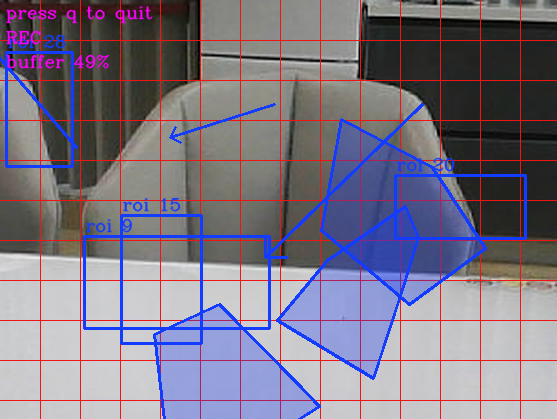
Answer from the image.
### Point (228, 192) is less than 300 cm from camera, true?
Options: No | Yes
Yes

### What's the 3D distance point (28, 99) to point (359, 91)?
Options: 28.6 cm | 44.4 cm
44.4 cm

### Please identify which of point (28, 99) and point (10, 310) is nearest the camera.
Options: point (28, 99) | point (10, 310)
point (10, 310)

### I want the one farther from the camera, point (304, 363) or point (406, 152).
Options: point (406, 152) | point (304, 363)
point (406, 152)

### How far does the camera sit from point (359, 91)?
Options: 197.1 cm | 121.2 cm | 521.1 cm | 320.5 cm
121.2 cm

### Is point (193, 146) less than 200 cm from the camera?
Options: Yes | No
Yes

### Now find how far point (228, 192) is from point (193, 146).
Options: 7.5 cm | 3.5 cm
7.5 cm

